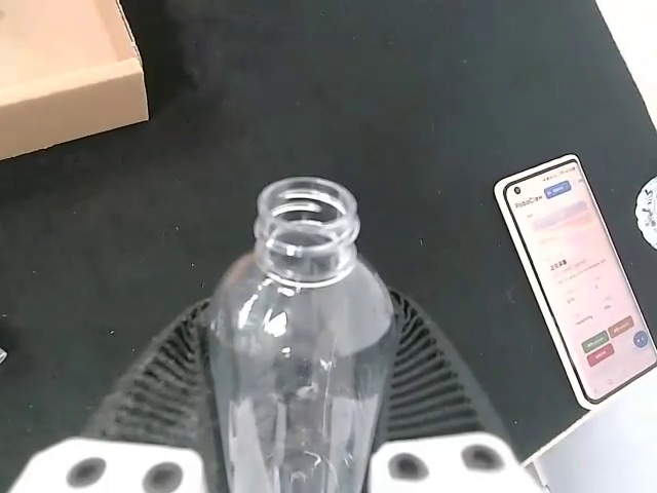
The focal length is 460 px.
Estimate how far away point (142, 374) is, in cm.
9.3
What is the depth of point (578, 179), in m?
0.32
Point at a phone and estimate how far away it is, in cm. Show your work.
Location: (574, 271)
Edge pixels: (533, 168), (622, 387)
Apparent size = √((622 − 533)² + (387 − 168)²) = 236 px
Actual size ≈ 15.5 cm
Depth = focal length × actual size / apparent size = 460 × 15.5 / 236 = 30.2 cm
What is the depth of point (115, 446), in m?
0.08
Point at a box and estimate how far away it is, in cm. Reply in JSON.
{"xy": [63, 86], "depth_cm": 20.2}
